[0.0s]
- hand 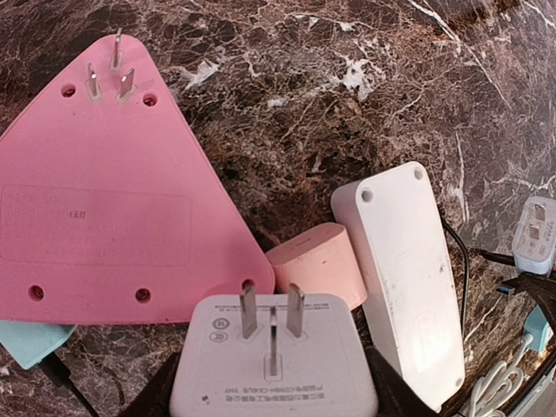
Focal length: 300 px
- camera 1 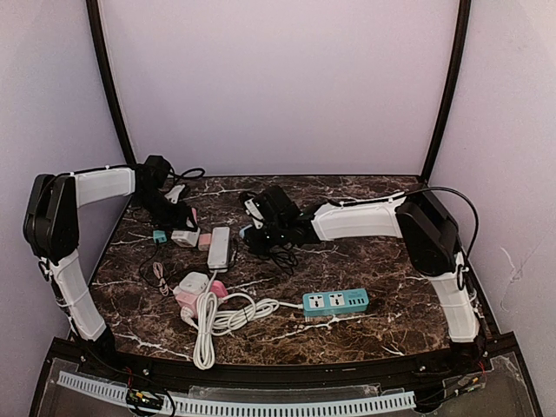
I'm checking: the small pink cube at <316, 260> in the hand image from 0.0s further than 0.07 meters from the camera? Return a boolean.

true

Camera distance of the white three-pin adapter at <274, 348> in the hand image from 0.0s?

0.071 meters

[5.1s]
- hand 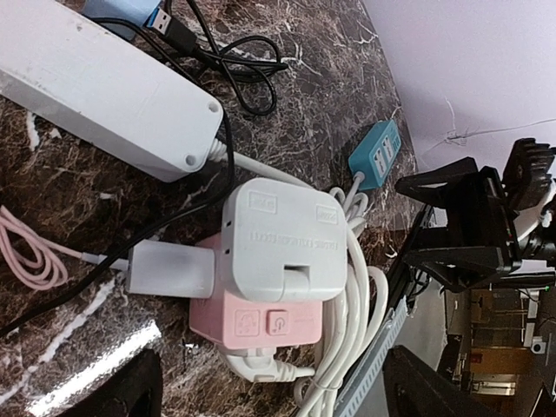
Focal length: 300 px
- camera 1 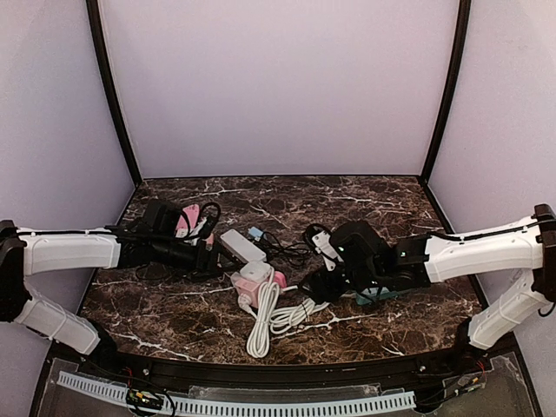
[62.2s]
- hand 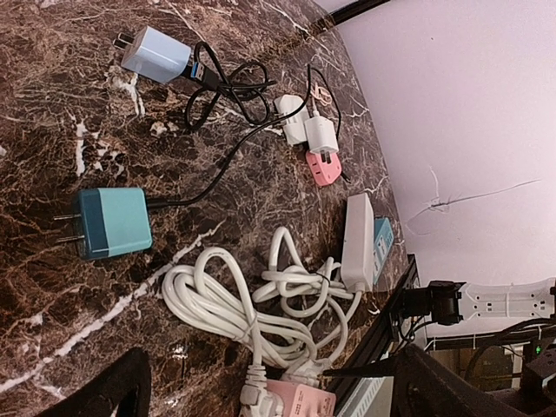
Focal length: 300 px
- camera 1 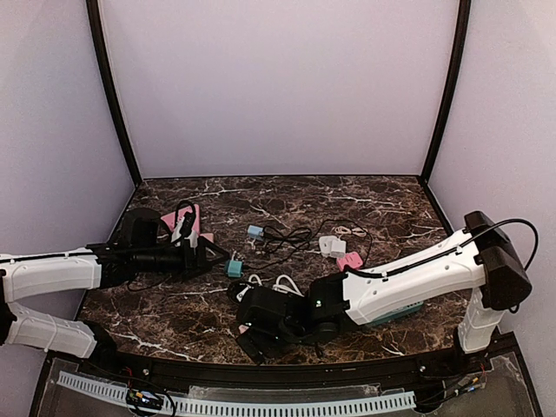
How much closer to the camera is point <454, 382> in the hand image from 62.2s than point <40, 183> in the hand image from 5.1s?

0.067 meters

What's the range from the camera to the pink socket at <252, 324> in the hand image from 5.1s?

0.136 meters

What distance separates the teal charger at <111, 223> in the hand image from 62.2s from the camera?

0.157 meters

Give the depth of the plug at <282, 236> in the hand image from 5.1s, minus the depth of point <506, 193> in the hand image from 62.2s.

-0.456 meters

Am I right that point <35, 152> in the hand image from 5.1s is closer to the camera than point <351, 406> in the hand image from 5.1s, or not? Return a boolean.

true

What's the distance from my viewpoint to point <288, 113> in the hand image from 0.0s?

0.154 meters

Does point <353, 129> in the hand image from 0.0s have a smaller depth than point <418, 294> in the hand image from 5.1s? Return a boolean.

true

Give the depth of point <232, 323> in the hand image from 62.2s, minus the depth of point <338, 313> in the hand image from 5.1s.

0.053 meters

